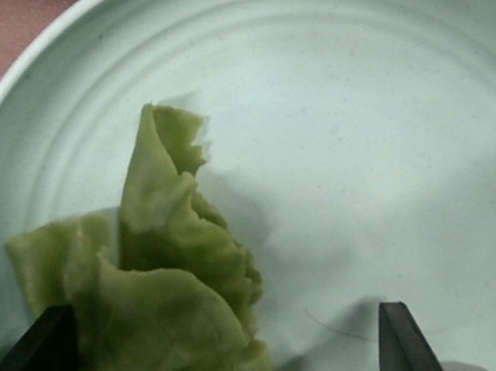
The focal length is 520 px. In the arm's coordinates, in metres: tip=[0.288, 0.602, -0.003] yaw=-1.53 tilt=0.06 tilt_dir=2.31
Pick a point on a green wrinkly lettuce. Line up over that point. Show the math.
Green wrinkly lettuce: pixel (160, 314)
Where the gripper would land: (229, 311)
Error right in the picture ≈ -0.013 m
Error up in the picture ≈ 0.018 m
Picture right, in the arm's axes = (cos(yaw), sin(yaw)) = (cos(-1.53), sin(-1.53)) = (0.041, -0.999)
Picture up, in the arm's axes = (-sin(yaw), cos(yaw)) = (0.999, 0.041)
Move = error right × picture right + error up × picture up = -0.013 × (0.041, -0.999) + 0.018 × (0.999, 0.041) = (0.017, 0.014) m
Target = tip + move = (0.288, 0.602) + (0.017, 0.014) = (0.305, 0.616) m
Distance to move = √(0.017² + 0.014²) = 0.022 m
Lined up before moving (within 0.02 m)? 0.022 ≥ 0.02, so no
